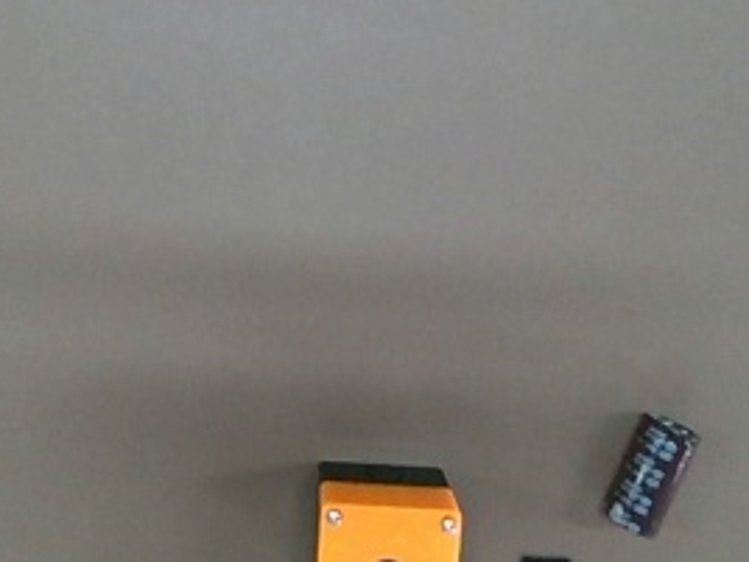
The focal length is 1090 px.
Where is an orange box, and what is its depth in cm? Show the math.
Location: (389, 518)
Edge pixels: (316, 555), (455, 561)
Size in pixels = sqrt((455 - 316)**2 + (561 - 555)**2) = 139 px
Actual size ~ 7.2 cm
Depth = focal length * actual size / size in pixels = 1090 * 7.2 / 139 = 56.5 cm
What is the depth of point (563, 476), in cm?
61.1
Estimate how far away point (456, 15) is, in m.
0.585
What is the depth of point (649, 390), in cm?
60.6
